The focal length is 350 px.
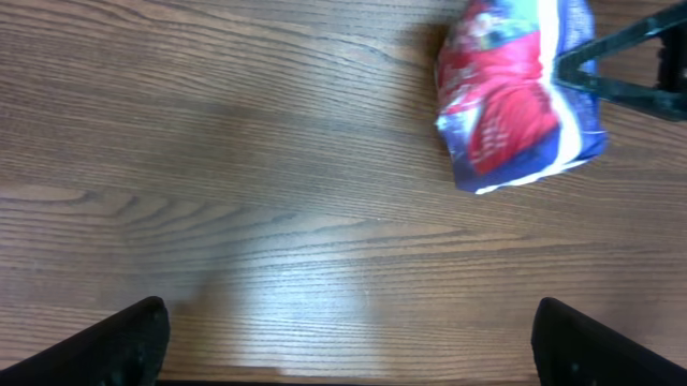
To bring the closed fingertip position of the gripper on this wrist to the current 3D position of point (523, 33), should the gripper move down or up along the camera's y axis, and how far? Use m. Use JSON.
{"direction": "up", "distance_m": 0.136}

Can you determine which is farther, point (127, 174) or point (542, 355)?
point (127, 174)

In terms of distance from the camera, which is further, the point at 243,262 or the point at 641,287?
the point at 641,287

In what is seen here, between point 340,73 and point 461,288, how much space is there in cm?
26.2

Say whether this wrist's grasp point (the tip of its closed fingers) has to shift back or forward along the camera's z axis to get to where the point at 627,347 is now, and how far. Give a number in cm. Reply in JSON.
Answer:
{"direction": "back", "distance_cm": 3.2}

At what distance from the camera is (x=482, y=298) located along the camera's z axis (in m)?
0.394

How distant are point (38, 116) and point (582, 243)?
0.545 metres

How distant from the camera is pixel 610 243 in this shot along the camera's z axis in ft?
1.295

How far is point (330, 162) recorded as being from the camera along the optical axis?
0.326 metres

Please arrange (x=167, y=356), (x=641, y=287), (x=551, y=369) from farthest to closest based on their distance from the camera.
(x=641, y=287)
(x=167, y=356)
(x=551, y=369)

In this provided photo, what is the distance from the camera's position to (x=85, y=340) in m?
0.071

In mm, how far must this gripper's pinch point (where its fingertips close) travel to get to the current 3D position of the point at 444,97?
207

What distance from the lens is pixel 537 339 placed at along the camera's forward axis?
3.50 inches

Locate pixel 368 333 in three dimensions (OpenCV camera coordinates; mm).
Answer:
(26, 156, 388)

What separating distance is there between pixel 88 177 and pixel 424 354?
39.1 centimetres

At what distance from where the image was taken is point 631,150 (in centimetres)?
36.3

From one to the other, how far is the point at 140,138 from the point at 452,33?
0.884 ft

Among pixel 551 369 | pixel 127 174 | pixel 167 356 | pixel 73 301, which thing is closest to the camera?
pixel 551 369

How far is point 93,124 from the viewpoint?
29.1 cm

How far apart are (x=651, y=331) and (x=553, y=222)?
23.1 cm

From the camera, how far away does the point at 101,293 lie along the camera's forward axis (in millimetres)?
335

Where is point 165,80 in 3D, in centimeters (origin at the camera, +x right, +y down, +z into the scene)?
(-14.9, -9.4, 28.8)

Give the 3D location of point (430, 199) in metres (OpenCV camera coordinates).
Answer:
(0.086, 0.006, 0.350)

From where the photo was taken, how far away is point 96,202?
0.310 m

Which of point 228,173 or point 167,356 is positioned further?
point 167,356

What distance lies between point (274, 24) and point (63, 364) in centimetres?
28.1

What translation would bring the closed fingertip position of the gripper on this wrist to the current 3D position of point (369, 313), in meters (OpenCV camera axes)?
(0.028, 0.097, 0.285)
